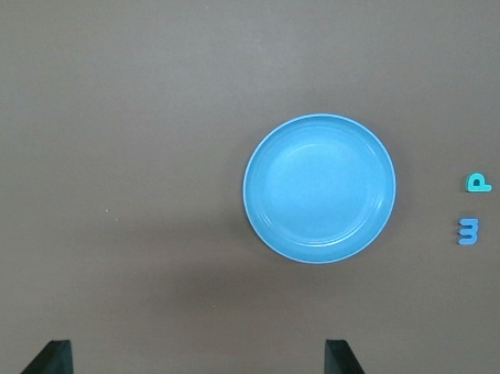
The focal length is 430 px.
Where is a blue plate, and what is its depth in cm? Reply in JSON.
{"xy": [319, 173], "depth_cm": 56.5}
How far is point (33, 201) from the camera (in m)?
0.586
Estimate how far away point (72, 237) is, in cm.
59.2
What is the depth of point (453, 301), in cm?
59.5
